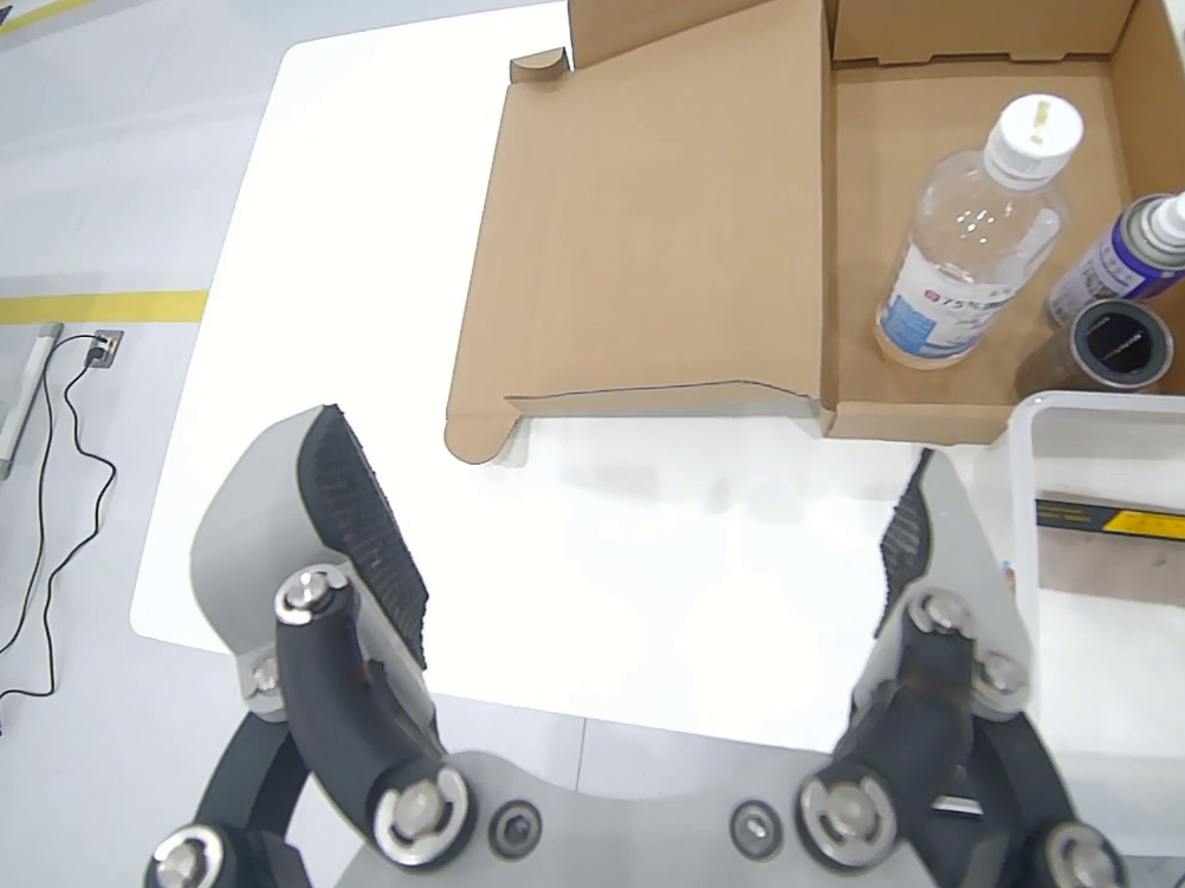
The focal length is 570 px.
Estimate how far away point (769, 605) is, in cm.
35.7
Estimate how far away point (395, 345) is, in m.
0.458
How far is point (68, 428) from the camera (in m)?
1.525
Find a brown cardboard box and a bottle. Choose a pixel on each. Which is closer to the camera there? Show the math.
Brown cardboard box: pixel (701, 202), depth ~ 38.1 cm
Bottle: pixel (991, 211), depth ~ 23.2 cm
Compare the depths: 23.2 < 38.1
Answer: bottle
